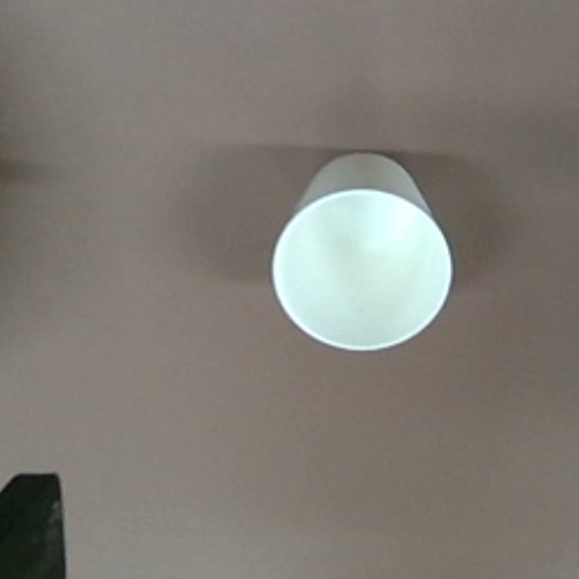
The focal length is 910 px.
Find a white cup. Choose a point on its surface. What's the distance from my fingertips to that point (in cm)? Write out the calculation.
Where the fingertips would meet: pixel (328, 527), depth ≈ 16.4 cm
White cup: pixel (360, 250), depth ≈ 39.6 cm
Ahead = object depth − fingertip depth = 39.6 − 16.4 = 23.2 cm
Right of the fingertips ≈ -0.1 cm
Down from the fingertips ≈ -3.4 cm
Total distance = √(ahead² + right² + down²) = √(23.2² + (-0.1)² + (-3.4)²) = 23.4 cm
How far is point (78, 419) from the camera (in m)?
0.51
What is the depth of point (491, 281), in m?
0.49
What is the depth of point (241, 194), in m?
0.47
